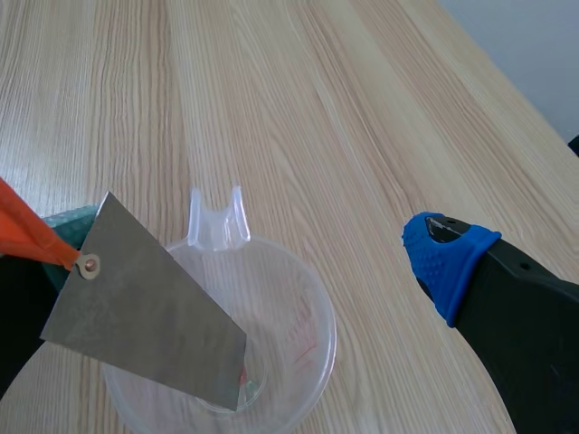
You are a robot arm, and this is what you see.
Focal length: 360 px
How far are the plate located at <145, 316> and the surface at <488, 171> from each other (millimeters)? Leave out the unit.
354
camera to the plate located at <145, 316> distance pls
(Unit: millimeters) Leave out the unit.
104
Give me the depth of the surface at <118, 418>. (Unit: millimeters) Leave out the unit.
204
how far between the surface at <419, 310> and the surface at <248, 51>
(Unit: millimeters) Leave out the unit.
333
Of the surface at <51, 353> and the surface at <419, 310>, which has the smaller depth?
surface at <51, 353>
